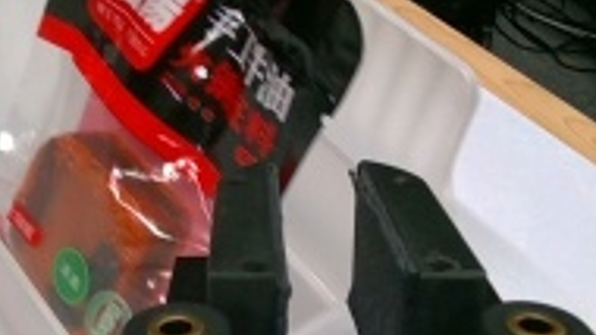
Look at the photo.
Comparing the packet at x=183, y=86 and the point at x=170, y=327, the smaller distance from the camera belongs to the point at x=170, y=327.
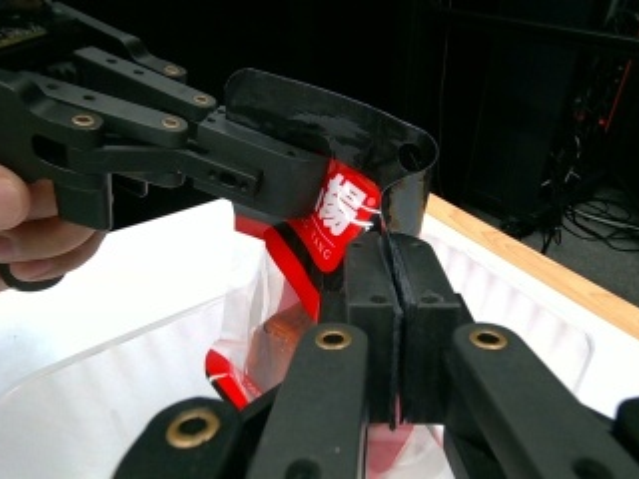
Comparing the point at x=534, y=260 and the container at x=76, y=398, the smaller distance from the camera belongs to the container at x=76, y=398.
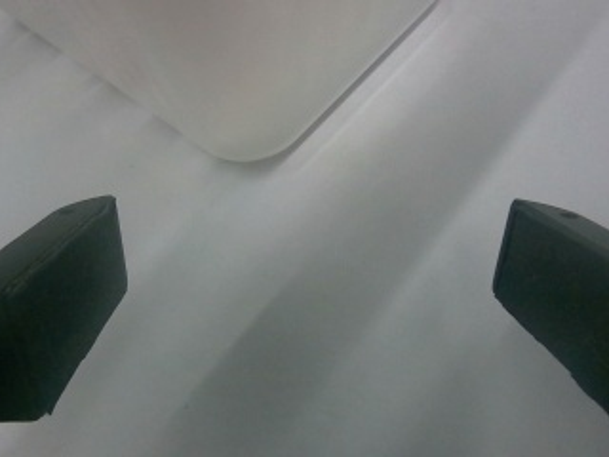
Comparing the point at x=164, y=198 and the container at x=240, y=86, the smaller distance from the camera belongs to the container at x=240, y=86.
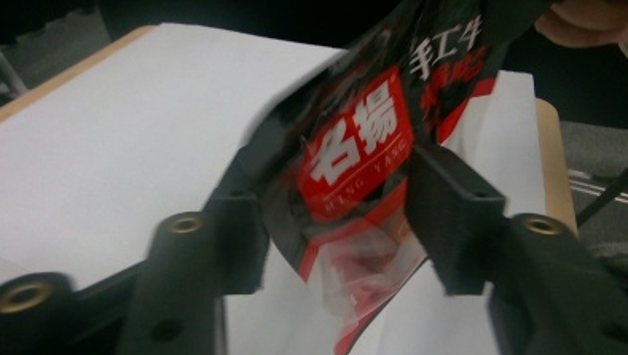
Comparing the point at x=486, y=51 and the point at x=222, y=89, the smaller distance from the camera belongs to the point at x=486, y=51.
